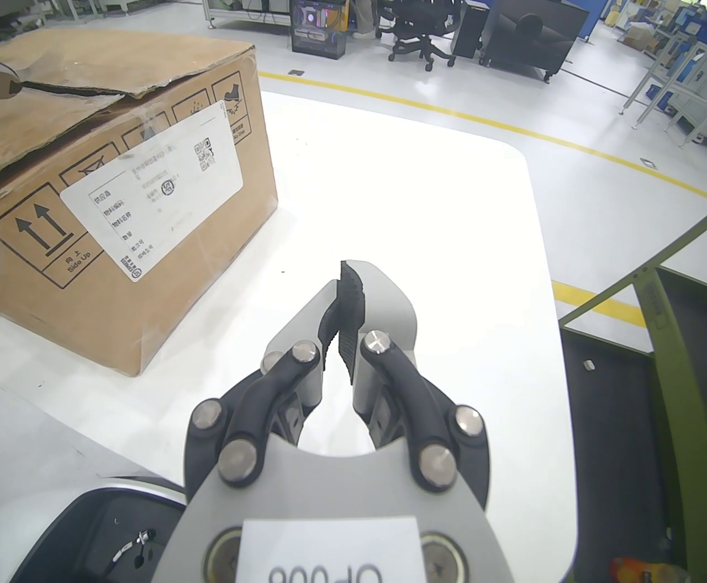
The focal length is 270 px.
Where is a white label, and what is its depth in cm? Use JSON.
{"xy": [141, 203], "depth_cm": 16.6}
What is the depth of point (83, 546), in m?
0.398
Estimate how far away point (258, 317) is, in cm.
25.6
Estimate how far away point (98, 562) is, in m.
0.394
